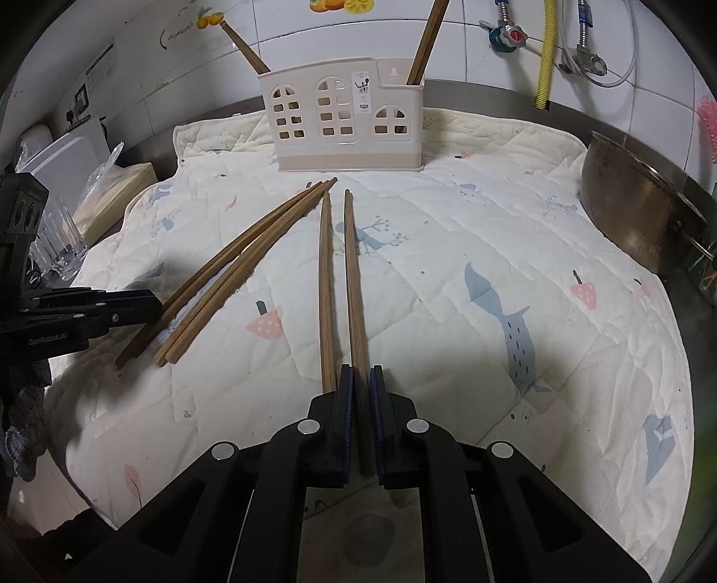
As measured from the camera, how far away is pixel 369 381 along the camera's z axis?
0.126m

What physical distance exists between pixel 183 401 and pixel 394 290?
14.0cm

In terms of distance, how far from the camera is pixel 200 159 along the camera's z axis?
1.345 feet

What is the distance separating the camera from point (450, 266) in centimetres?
17.6

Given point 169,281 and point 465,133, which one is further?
point 465,133

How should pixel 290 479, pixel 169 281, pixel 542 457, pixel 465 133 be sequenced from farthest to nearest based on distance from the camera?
pixel 465 133, pixel 169 281, pixel 542 457, pixel 290 479

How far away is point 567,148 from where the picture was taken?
0.282 m

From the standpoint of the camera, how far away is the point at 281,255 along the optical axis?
200mm

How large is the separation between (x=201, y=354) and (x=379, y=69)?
0.315 metres

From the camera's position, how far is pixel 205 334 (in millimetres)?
154

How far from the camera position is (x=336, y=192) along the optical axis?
0.267 meters

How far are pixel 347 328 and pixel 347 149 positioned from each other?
241 millimetres

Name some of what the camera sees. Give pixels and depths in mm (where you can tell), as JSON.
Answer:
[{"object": "metal bowl", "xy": [636, 215]}, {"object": "chopstick", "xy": [353, 287], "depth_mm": 167}, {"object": "wooden box", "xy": [117, 197]}]

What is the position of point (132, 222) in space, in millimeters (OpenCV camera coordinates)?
(-350, -128, 307)

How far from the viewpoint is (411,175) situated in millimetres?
288

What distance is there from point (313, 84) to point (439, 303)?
10.73 inches

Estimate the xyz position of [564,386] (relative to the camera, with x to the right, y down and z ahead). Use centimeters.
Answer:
(10.7, 4.2, 10.9)

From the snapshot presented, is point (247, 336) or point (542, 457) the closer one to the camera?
point (542, 457)
